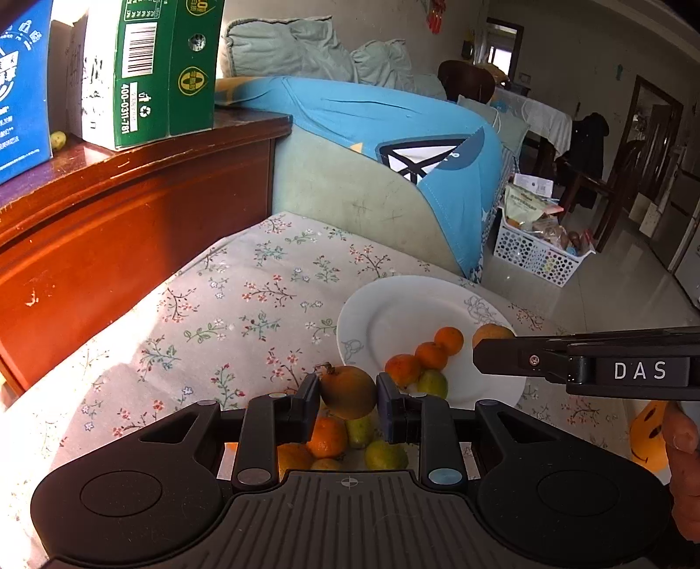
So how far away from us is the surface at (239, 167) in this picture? about 39.5 centimeters
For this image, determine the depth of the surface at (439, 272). about 42.5 centimeters
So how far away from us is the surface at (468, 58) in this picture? about 218.8 centimeters
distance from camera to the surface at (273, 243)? about 43.6 centimeters
